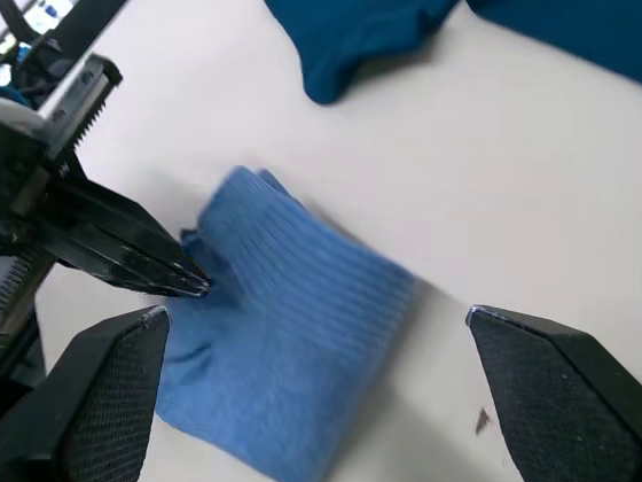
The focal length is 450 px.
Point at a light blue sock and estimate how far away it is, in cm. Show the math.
Location: (273, 358)
Edges: (210, 440), (323, 224)
Span in the image = √((323 - 210)² + (440 - 224)²) = 244 px
Actual span ≈ 8.8 cm
Distance = focal length · actual span / span in the image = 450 · 8.8 / 244 = 16.2 cm
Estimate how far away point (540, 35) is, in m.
0.178
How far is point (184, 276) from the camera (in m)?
0.153
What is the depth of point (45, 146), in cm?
16.3
